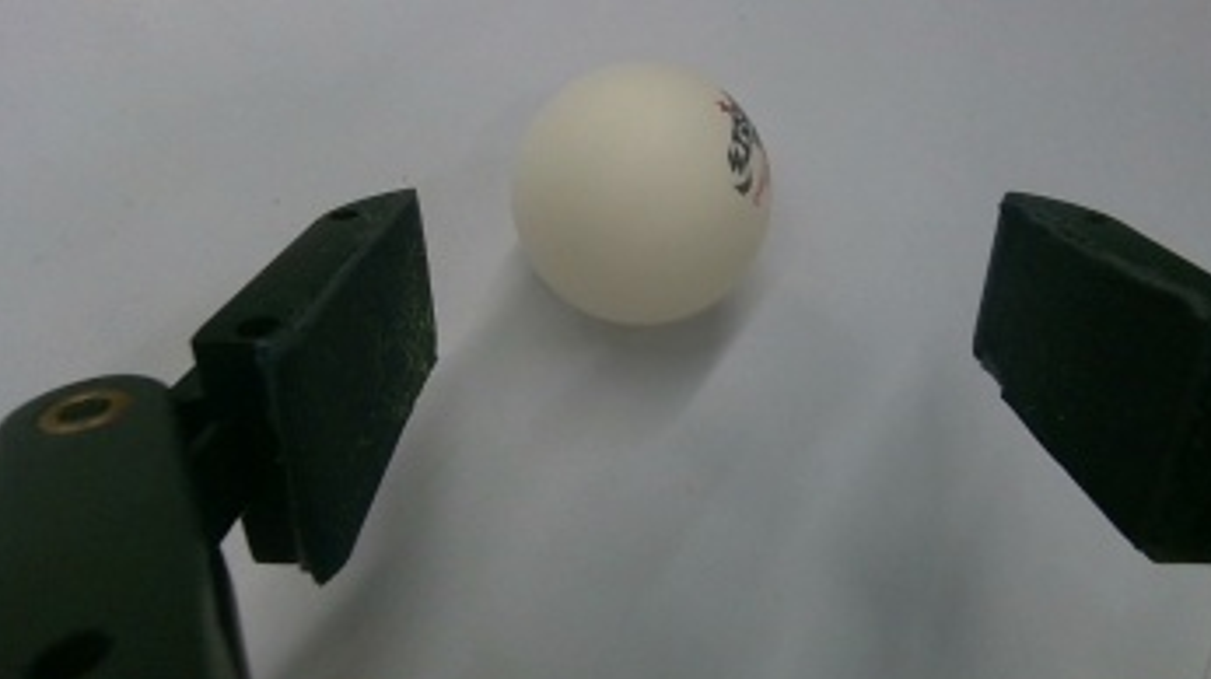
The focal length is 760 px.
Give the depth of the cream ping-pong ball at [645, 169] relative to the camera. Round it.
4 inches.
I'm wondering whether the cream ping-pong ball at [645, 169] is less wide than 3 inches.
Yep.
